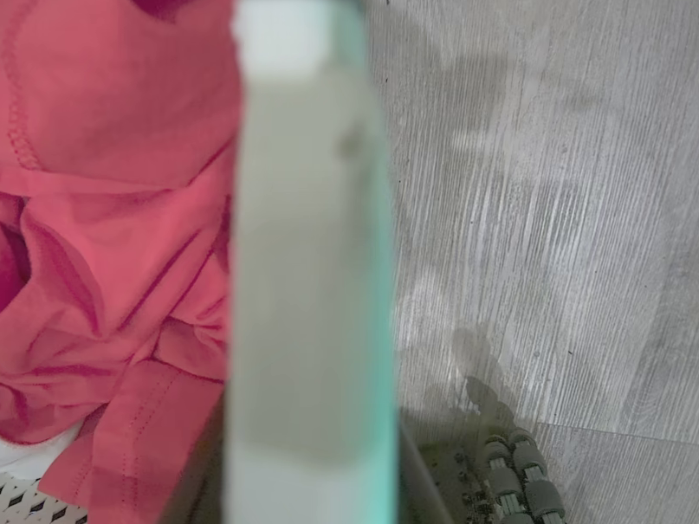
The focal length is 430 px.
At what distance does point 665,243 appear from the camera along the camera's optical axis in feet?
1.076

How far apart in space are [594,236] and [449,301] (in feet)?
0.378

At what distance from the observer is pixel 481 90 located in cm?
31.8

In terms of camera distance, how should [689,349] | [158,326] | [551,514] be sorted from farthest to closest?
[689,349], [551,514], [158,326]

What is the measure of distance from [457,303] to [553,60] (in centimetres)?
19.1

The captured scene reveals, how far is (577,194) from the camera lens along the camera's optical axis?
32.7 centimetres

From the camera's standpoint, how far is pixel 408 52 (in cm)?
31.8

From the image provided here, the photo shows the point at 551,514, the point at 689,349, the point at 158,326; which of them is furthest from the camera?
the point at 689,349

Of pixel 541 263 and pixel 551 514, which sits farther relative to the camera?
pixel 541 263

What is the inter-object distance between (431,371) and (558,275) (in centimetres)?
12.9

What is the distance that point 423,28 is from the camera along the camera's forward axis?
312 mm

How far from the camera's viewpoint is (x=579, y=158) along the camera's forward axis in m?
0.322

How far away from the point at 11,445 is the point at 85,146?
0.131 metres

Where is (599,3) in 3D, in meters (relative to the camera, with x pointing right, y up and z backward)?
(0.167, 0.174, -0.297)

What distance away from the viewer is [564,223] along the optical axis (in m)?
0.333

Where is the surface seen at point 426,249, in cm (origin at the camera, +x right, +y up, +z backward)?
(6.1, 1.1, -35.7)

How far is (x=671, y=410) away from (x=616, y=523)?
0.113 meters

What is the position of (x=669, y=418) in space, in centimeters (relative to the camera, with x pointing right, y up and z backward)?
(24.6, -12.1, -35.6)

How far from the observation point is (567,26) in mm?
302

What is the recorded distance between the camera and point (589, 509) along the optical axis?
0.386 m

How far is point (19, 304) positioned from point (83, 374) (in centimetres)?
4.0

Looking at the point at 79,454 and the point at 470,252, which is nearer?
the point at 79,454
